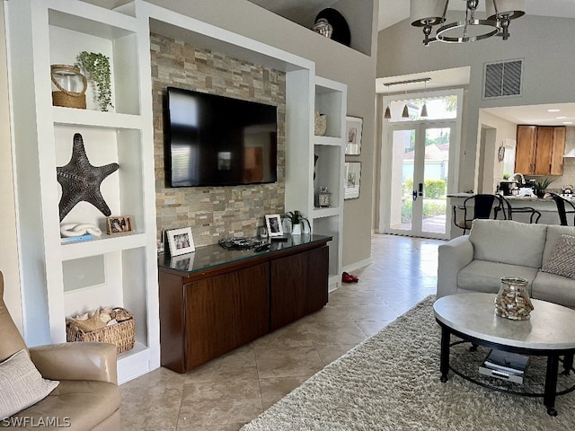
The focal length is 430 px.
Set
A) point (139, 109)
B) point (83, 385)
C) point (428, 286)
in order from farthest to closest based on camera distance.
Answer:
point (428, 286) → point (139, 109) → point (83, 385)

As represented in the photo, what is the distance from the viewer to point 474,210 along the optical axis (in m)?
5.90

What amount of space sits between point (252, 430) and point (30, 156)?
1874mm

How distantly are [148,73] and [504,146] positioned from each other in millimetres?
7980

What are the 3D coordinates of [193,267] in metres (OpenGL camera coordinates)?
(-0.63, -0.35, -2.89)

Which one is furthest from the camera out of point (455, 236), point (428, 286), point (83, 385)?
point (455, 236)

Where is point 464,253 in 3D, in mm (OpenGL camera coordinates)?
(1624, -349, -3932)

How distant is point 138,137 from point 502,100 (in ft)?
20.2

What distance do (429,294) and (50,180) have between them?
387 cm

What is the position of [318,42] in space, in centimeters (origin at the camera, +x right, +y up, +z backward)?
(34, 188, -468)

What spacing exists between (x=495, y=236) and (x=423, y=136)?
4.58 metres

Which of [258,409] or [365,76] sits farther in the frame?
[365,76]

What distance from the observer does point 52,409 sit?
167cm

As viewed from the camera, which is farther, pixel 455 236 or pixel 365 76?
pixel 455 236

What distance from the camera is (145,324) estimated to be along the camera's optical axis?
9.69ft

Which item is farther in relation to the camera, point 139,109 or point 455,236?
point 455,236

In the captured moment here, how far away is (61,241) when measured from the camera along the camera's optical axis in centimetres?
243

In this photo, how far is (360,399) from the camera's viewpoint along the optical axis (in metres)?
2.51

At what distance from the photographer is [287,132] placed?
4.40 m

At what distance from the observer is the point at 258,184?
4102 mm

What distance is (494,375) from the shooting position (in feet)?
8.33

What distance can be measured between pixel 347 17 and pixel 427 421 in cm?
496

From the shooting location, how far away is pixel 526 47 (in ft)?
21.4
